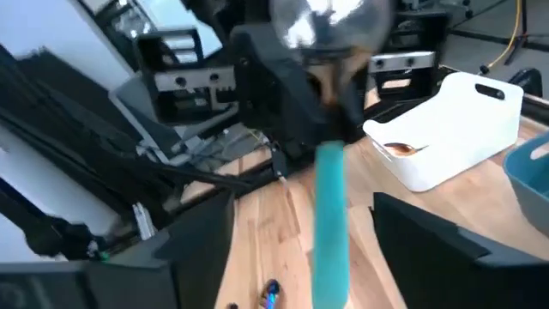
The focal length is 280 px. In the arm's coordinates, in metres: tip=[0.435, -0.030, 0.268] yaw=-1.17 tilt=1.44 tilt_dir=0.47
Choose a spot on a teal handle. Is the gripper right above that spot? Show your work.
Teal handle: at (330, 251)
Going straight down, the gripper lands at: (340, 258)
Error right in the picture ≈ -0.003 m
Error up in the picture ≈ 0.005 m
Picture right, in the arm's axes = (cos(yaw), sin(yaw)) = (cos(-1.17), sin(-1.17)) = (0.390, -0.921)
Picture up, in the arm's axes = (-sin(yaw), cos(yaw)) = (0.921, 0.390)
Move = error right × picture right + error up × picture up = -0.003 × (0.390, -0.921) + 0.005 × (0.921, 0.390) = (0.003, 0.005) m
Target = tip + move = (0.435, -0.030) + (0.003, 0.005) = (0.438, -0.025) m
Length of the move = √(0.003² + 0.005²) = 0.006 m
Lined up (within 0.02 m)? 0.006 < 0.02, so yes
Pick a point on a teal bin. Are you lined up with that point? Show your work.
Teal bin: at (527, 171)
Going straight down, the gripper lands at: (340, 258)
Error right in the picture ≈ 0.196 m
Error up in the picture ≈ 0.182 m
Picture right, in the arm's axes = (cos(yaw), sin(yaw)) = (cos(-1.17), sin(-1.17)) = (0.390, -0.921)
Picture up, in the arm's axes = (-sin(yaw), cos(yaw)) = (0.921, 0.390)
Move = error right × picture right + error up × picture up = 0.196 × (0.390, -0.921) + 0.182 × (0.921, 0.390) = (0.244, -0.110) m
Target = tip + move = (0.435, -0.030) + (0.244, -0.110) = (0.679, -0.140) m
Length of the move = √(0.244² + (-0.110)²) = 0.268 m
Lined up (within 0.02 m)? 0.268 ≥ 0.02, so no
